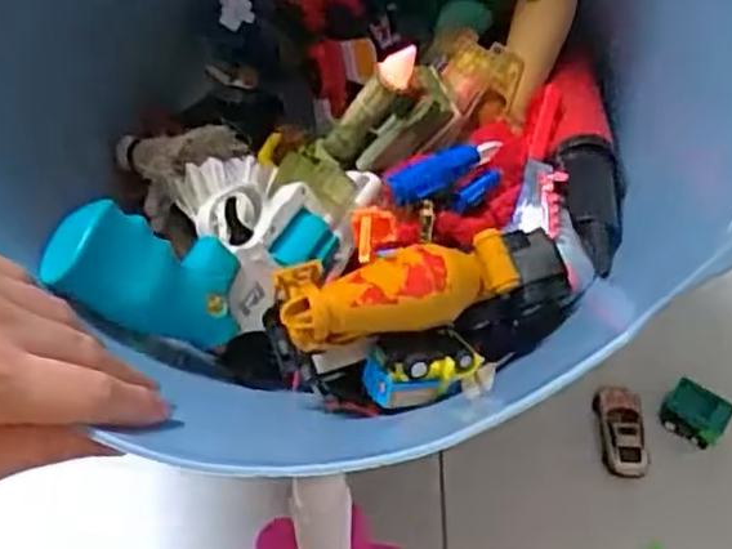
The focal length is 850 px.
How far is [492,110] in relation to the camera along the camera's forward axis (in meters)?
0.57

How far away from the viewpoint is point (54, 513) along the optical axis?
1.891 feet

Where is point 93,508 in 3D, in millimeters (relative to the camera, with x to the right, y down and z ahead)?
(-183, 157, 580)

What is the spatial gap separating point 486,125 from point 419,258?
0.637 feet

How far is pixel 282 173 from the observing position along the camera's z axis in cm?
53.7

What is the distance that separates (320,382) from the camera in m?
0.42

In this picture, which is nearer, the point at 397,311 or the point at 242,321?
the point at 397,311

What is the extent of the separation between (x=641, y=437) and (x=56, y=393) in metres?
0.44

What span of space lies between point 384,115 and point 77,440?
1.026 ft

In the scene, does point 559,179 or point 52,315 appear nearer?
point 52,315

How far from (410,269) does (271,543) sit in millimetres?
185

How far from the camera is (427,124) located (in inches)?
21.72

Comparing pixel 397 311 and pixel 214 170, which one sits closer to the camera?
pixel 397 311

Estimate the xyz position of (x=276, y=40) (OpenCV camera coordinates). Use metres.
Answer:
(-0.066, -0.173, 0.635)

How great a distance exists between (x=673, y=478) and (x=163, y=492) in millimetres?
358

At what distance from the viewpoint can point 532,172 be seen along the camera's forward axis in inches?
20.33

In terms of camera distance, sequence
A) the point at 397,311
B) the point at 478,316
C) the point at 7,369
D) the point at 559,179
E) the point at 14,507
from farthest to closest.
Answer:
the point at 14,507
the point at 559,179
the point at 478,316
the point at 397,311
the point at 7,369

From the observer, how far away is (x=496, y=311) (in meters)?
0.45

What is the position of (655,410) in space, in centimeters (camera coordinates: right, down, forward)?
(21.4, 10.1, 62.4)

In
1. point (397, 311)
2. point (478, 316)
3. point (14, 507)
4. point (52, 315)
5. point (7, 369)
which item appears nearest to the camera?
point (7, 369)

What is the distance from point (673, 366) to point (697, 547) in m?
0.13

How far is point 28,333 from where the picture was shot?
29.5cm

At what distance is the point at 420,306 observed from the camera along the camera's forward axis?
1.271 ft
